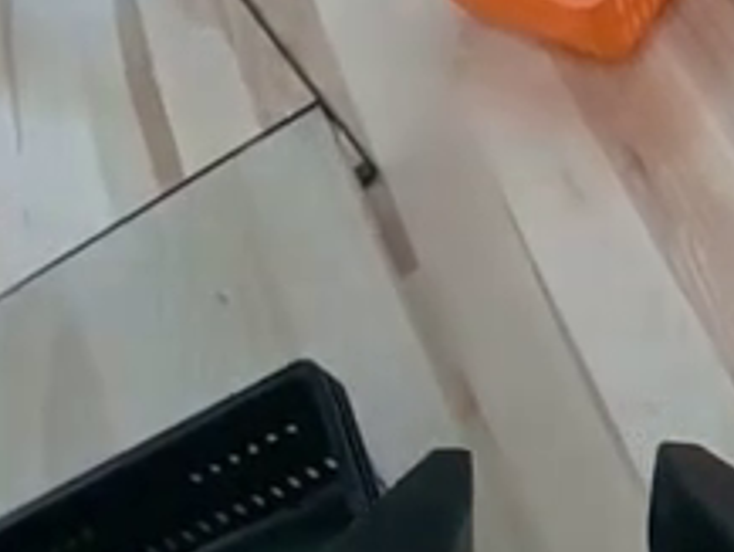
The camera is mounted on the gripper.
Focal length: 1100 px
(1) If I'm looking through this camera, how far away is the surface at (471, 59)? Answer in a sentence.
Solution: Its depth is about 499 millimetres.
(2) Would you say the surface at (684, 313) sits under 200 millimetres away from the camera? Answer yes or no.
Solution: no
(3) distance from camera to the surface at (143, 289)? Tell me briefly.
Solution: 466 millimetres or so.
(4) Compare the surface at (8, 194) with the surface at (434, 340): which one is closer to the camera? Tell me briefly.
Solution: The surface at (434, 340).
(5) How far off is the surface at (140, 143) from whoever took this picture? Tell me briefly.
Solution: 575 millimetres.
